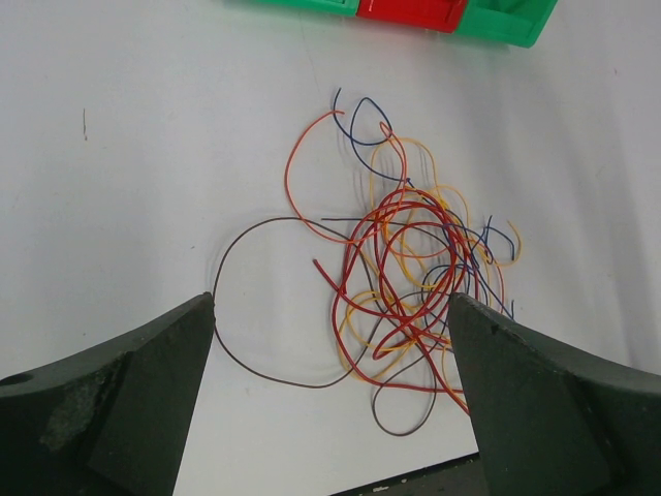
Question: Where along the depth axis is pixel <498, 183>, counting from the camera? Give it in millimetres.
Answer: 467

Question: Say the depth of pixel <460, 261>. Give it in millimetres.
Answer: 425

Question: Work out how far pixel <502, 343> is from the camera's viewpoint. Give it in millimetres.
Answer: 101

Question: Taking 140 millimetres as the threshold, is pixel <186, 269> beyond it from the camera? (Y/N)
Answer: Y.

